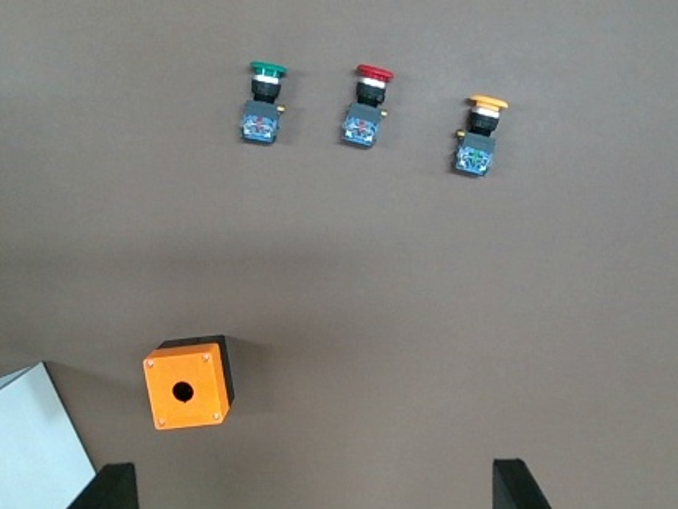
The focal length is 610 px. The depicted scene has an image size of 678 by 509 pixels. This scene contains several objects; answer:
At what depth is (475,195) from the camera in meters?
0.645

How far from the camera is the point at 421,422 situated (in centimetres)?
69.1

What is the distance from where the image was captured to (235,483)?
71.3 cm

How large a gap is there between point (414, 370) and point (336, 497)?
0.181 metres

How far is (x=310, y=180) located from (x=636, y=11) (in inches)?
14.91

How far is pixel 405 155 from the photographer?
0.641 meters

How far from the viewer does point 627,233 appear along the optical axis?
64.5cm

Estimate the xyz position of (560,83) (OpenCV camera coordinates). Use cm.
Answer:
(23.1, -17.8, 62.2)

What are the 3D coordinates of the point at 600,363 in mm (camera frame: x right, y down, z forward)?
(294, 122, 670)

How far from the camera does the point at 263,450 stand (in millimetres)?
705

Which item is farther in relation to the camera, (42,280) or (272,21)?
(42,280)

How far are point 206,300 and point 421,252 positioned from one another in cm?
24.3

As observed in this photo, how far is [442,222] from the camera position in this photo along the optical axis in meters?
0.651

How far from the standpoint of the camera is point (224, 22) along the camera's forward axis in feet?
2.053

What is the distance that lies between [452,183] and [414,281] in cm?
11.4

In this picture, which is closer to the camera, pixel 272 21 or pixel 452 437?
pixel 272 21

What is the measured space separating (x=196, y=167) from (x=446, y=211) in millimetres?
273

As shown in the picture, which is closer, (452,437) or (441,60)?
(441,60)

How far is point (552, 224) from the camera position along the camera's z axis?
0.647 m

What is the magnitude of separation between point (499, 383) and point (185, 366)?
345 millimetres

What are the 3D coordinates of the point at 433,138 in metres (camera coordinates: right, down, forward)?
(0.100, -0.123, 0.637)
